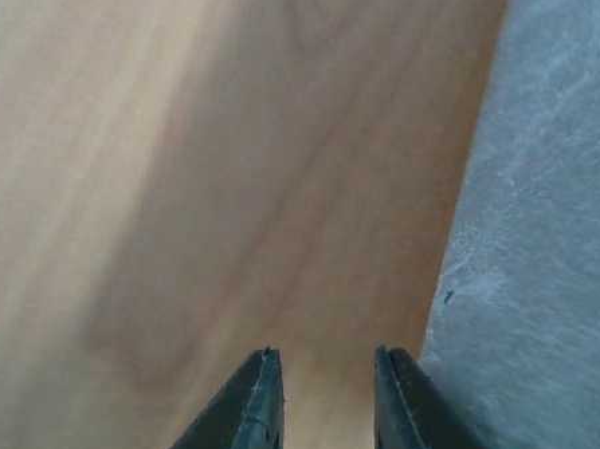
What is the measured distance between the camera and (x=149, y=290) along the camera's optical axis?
4.84 inches

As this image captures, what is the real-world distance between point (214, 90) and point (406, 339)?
0.258 ft

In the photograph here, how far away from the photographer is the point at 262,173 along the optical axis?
5.17 inches

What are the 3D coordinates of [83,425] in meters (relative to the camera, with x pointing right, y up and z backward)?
(-0.046, -0.043, -0.116)

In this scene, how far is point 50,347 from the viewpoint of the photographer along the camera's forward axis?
11.8 cm

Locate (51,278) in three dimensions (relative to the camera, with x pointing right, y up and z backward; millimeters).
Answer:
(-56, -12, -122)

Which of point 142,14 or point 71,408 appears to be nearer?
point 71,408

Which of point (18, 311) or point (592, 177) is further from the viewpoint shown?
point (18, 311)

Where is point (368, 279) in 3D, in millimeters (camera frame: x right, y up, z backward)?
(17, -13, -128)

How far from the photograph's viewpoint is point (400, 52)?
5.62 inches

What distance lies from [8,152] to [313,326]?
0.084 meters

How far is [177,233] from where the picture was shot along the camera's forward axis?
0.126 metres

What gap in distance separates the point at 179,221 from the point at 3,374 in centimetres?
4.9

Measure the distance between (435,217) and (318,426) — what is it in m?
0.057

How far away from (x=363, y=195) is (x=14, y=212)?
8.3 centimetres

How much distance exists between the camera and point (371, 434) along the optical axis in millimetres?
120

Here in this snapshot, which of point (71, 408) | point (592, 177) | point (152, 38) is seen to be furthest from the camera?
point (152, 38)

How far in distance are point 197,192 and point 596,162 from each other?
0.291ft

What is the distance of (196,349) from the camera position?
0.397 feet

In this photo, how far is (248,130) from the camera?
0.134 meters

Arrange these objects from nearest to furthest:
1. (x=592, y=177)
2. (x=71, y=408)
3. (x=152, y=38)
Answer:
(x=592, y=177) → (x=71, y=408) → (x=152, y=38)

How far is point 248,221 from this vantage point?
0.128 metres
